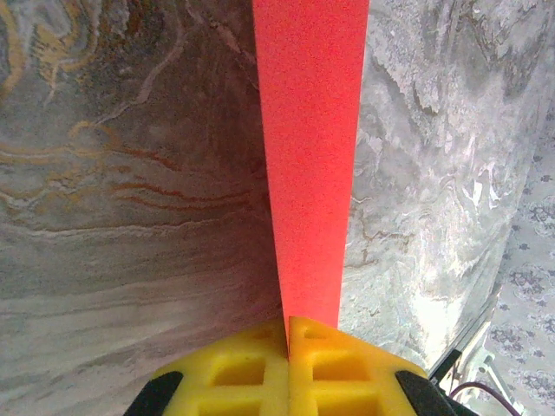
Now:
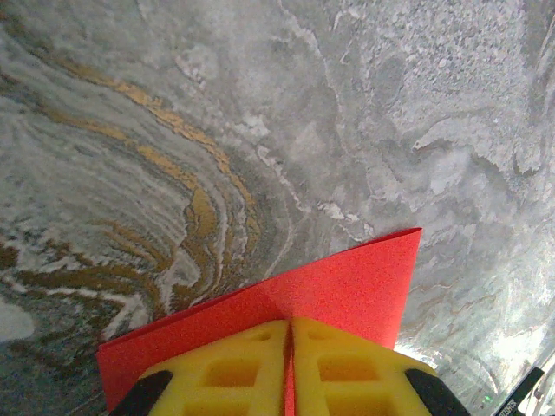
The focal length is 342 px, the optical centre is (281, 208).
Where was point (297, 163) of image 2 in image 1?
out of view
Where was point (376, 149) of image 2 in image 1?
out of view
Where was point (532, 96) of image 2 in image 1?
[425, 27]
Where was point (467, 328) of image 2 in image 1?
[383, 264]
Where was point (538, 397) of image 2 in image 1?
[459, 378]
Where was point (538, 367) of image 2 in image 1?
[457, 349]
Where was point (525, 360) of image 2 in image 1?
[444, 335]
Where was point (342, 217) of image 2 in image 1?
[238, 51]
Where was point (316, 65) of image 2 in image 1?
out of view
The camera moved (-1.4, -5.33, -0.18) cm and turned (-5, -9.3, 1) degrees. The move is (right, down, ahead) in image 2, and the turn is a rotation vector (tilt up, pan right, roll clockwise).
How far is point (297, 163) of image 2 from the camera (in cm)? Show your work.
Match in image 1: out of view, so can't triangulate
Estimated depth ≈ 7.5 cm
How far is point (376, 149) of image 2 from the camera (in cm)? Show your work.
Match in image 1: out of view, so can't triangulate
Estimated depth ≈ 9.0 cm
